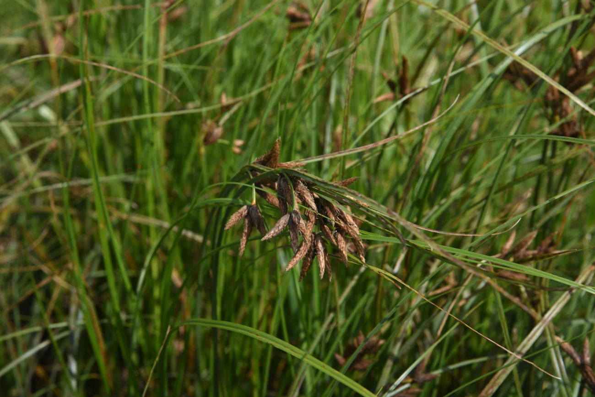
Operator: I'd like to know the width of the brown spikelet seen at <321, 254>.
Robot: 4 mm.
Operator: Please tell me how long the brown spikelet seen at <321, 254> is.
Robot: 16 mm.
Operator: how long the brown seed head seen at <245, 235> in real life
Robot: 15 mm.
